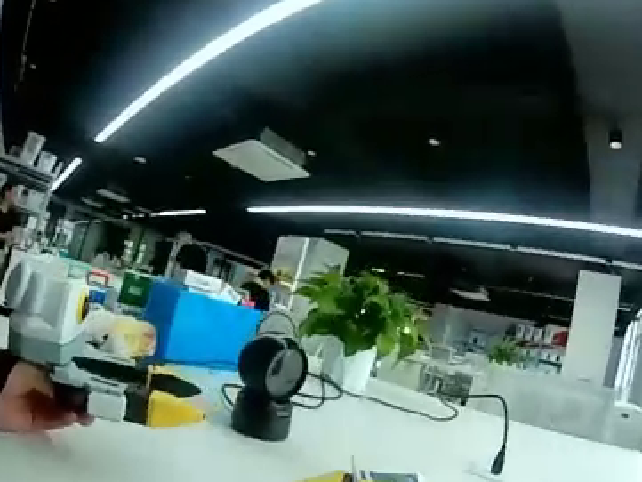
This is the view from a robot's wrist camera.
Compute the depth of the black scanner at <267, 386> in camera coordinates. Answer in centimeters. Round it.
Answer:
44 centimeters
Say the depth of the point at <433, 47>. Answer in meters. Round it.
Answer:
2.27 meters
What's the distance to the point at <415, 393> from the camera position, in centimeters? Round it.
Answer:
104 centimeters
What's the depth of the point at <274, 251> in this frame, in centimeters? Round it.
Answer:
570 centimeters
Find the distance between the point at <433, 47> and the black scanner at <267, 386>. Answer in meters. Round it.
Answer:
2.52 meters
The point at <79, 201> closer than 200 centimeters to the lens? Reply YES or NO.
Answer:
NO
